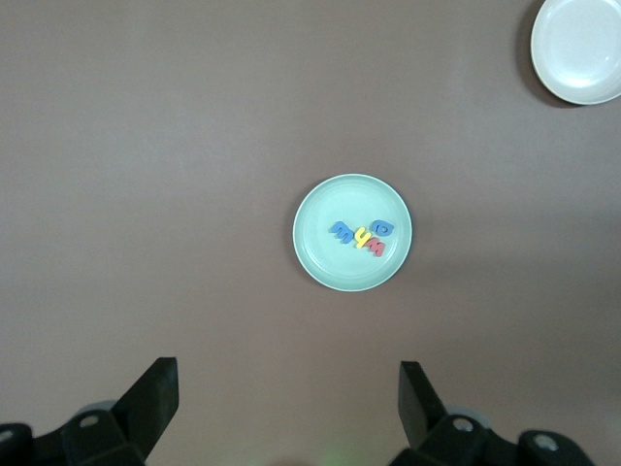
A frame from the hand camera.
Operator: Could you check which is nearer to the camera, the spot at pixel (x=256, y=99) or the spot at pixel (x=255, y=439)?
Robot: spot at pixel (x=256, y=99)
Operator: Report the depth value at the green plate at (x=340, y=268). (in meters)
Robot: 0.662
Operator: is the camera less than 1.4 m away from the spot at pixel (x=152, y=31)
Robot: Yes
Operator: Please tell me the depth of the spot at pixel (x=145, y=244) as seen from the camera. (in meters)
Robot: 0.652
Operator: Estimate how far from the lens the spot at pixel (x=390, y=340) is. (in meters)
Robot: 0.688
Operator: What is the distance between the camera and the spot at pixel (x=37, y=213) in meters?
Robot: 0.639
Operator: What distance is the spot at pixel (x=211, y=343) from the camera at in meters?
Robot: 0.682
